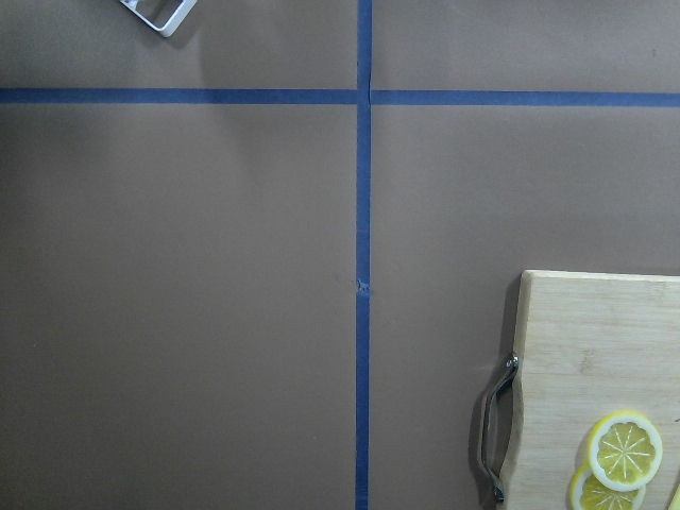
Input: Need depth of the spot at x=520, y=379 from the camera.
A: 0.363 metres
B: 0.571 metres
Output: A
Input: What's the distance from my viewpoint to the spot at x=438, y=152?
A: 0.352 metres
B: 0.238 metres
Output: A
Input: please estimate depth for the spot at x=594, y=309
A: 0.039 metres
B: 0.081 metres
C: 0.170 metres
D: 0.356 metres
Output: D
